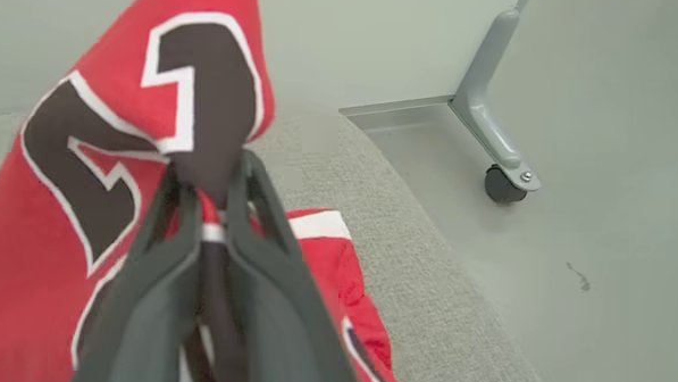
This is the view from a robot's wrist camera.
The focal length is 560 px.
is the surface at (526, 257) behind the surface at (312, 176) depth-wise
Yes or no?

Yes

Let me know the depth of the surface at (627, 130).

Close to 126.3 cm.

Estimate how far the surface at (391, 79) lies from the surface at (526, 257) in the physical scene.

I'd say 32.4 cm.

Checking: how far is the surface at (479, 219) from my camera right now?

Somewhere near 96.6 cm.

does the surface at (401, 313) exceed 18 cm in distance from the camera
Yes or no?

Yes

